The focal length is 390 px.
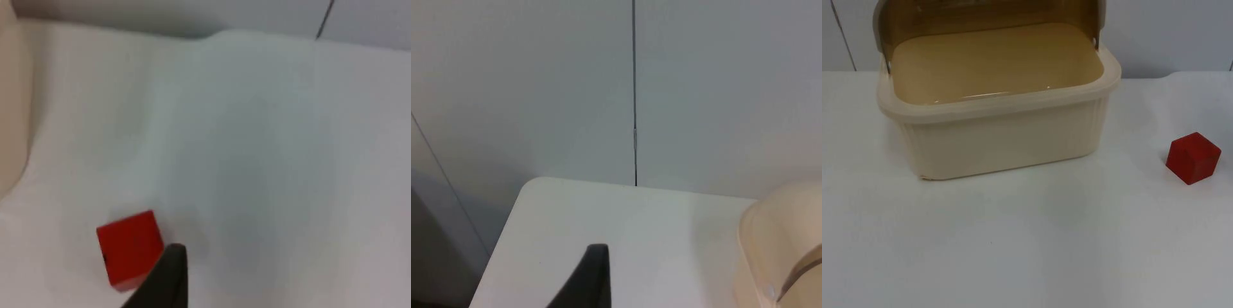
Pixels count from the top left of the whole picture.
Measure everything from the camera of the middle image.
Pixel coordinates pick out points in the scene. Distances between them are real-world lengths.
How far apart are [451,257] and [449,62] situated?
710 millimetres

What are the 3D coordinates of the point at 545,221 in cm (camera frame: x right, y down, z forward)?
(-13.0, 10.6, 69.8)

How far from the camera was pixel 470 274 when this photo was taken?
1185 mm

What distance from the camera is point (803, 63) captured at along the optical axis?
50.2cm

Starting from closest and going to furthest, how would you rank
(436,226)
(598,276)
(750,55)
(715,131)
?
(598,276)
(750,55)
(715,131)
(436,226)

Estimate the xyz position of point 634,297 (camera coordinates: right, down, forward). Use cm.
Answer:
(2.4, 20.4, 59.1)

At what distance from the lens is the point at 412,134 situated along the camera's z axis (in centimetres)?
73.2

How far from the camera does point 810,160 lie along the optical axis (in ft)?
2.050

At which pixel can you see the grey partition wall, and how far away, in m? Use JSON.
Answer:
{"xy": [636, 90], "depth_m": 0.575}

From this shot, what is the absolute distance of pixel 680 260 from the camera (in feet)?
2.085

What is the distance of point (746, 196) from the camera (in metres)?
0.718

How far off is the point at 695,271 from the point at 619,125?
259mm

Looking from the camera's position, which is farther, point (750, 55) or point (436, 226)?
point (436, 226)

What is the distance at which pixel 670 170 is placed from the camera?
698 mm

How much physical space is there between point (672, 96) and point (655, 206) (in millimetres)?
227

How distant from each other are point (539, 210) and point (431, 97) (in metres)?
0.260

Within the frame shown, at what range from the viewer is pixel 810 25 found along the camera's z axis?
0.464m

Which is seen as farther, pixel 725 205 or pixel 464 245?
pixel 464 245
